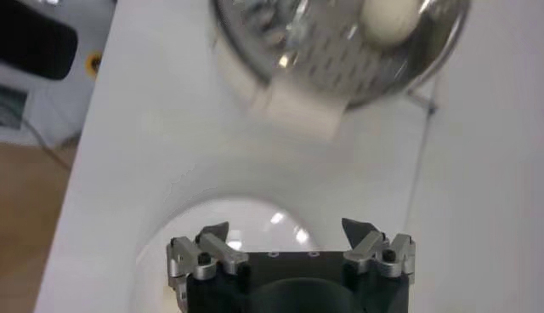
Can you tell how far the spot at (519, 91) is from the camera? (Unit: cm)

42 cm

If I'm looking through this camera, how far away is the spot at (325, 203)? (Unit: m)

0.51 m

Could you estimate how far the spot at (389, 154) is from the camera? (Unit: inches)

21 in

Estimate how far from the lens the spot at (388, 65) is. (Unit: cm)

36 cm

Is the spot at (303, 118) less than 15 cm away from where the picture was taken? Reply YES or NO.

NO

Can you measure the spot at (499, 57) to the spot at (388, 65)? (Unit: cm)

27 cm

